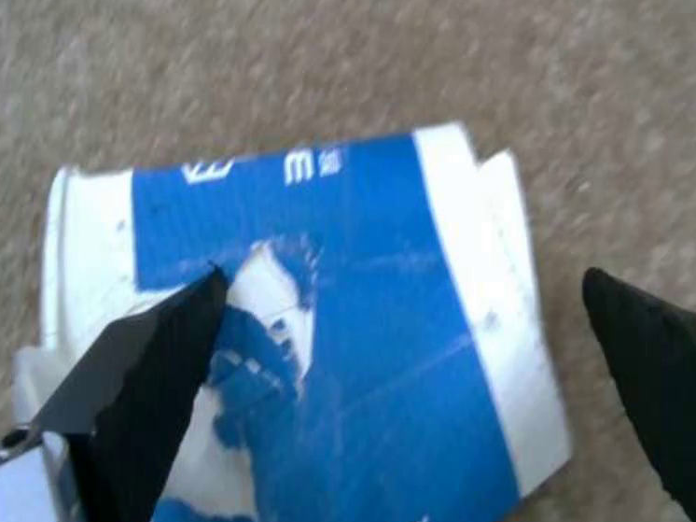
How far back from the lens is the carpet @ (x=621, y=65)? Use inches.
7.0 in
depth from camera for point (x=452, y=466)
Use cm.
13.5 cm
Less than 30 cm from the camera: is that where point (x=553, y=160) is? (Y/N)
Y
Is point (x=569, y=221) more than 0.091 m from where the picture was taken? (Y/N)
Y
